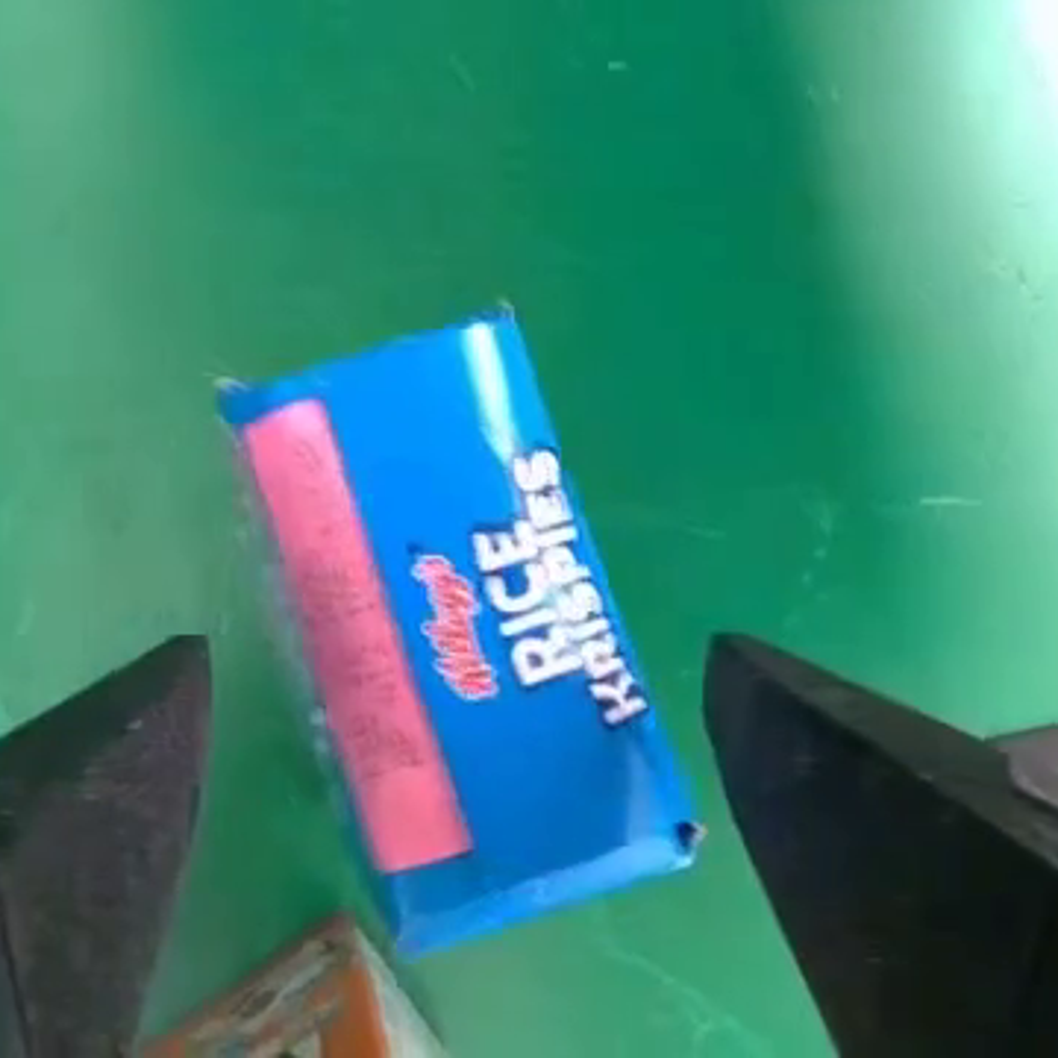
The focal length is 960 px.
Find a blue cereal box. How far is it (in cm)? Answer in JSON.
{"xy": [486, 700], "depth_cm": 11.0}
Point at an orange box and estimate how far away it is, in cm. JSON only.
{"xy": [321, 1009], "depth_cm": 16.8}
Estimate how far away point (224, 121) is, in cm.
25.2
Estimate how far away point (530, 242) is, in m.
0.257
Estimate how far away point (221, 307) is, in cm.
24.4
